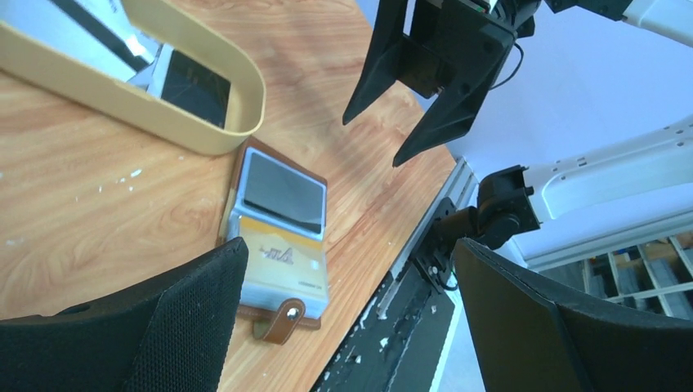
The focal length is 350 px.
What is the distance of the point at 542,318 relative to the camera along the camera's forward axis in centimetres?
7.9

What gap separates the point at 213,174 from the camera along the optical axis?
29.6 cm

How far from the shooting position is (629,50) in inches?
23.15

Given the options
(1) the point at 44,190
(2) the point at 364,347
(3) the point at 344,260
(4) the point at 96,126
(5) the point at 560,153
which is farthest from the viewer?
(5) the point at 560,153

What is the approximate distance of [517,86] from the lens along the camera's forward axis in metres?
0.69

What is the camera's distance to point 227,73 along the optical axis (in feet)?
1.10

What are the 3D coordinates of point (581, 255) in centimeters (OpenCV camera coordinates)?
(48.9, 11.9, 74.7)

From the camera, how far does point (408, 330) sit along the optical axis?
15.67 inches

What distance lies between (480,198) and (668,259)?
557.9 centimetres

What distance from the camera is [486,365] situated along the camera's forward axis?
0.11 m

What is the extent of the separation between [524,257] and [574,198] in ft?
1.46

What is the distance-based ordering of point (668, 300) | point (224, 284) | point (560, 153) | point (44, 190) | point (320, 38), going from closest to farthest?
point (224, 284) → point (44, 190) → point (320, 38) → point (560, 153) → point (668, 300)

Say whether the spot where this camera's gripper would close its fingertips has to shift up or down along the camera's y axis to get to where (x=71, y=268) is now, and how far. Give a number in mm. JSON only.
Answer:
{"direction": "down", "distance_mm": 21}

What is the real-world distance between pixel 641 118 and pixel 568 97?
12.4 centimetres

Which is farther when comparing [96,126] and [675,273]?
[675,273]

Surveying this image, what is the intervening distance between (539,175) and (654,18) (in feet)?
0.62

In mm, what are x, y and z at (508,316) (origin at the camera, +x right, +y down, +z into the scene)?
(43, 32, 96)

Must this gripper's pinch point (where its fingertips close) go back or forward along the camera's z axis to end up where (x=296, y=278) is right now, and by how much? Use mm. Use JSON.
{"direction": "forward", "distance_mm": 142}

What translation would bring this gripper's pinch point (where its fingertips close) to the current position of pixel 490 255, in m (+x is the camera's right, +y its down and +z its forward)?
(0.047, 0.000, -0.032)

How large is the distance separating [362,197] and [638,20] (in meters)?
0.31

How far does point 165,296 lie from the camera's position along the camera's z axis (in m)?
0.08

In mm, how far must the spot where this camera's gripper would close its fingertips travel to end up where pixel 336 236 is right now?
230

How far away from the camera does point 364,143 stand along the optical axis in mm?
496

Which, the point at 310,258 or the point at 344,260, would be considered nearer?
the point at 310,258

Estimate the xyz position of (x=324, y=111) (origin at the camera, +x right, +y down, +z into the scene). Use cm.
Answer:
(-3.6, -11.4, 45.9)

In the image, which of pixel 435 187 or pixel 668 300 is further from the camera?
pixel 668 300

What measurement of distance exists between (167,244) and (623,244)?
0.81m
